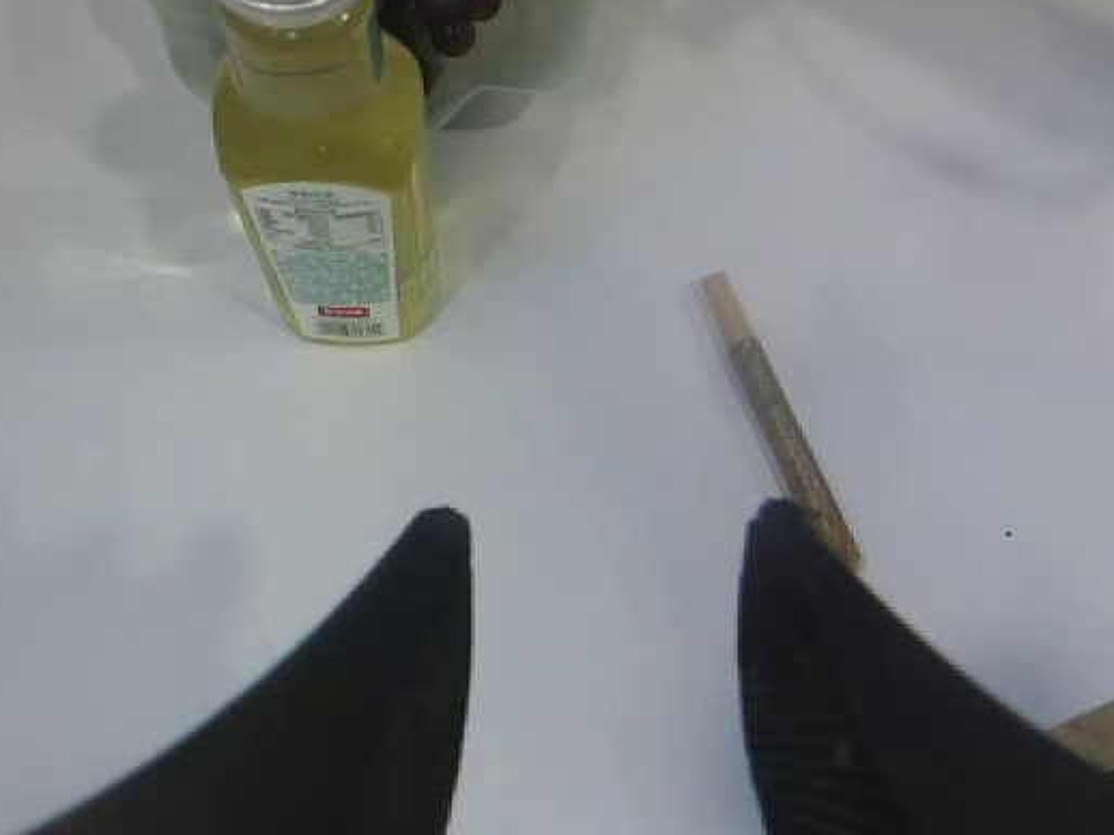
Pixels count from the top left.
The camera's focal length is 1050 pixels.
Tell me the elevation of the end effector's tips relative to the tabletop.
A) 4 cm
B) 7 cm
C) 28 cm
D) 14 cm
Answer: C
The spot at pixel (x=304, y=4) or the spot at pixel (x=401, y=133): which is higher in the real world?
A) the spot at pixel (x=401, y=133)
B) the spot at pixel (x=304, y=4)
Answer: B
